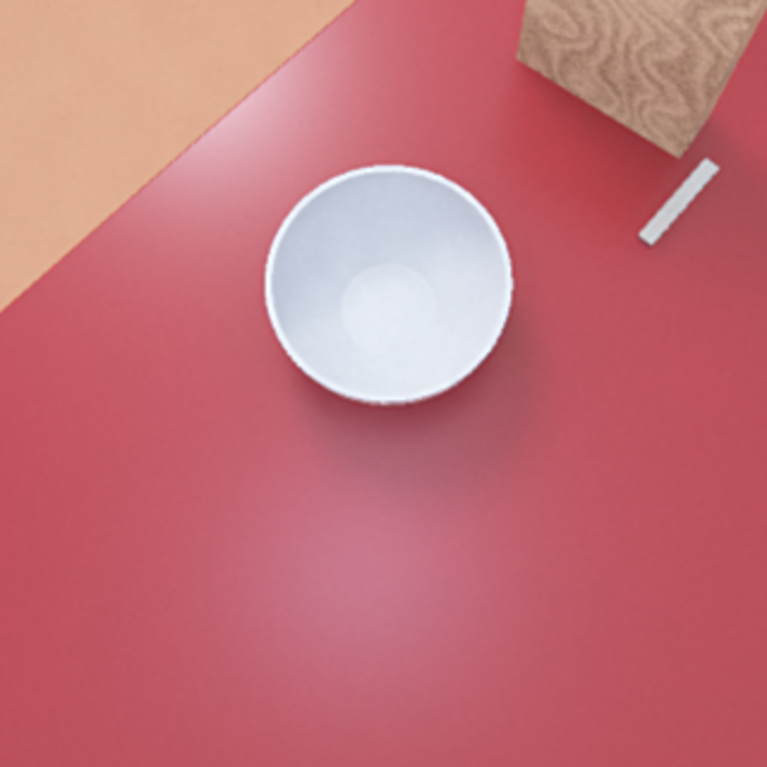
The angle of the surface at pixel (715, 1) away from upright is 0°.
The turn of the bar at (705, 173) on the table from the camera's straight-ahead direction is 45°.
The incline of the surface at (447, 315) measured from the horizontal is 31°.
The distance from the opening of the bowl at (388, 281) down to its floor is 55 mm.
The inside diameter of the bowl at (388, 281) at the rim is 135 mm.
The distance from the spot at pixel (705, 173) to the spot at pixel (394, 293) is 207 mm.
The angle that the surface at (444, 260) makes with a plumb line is 53°.
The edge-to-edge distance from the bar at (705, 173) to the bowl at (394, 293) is 96 mm.
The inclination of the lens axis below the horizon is 76°.
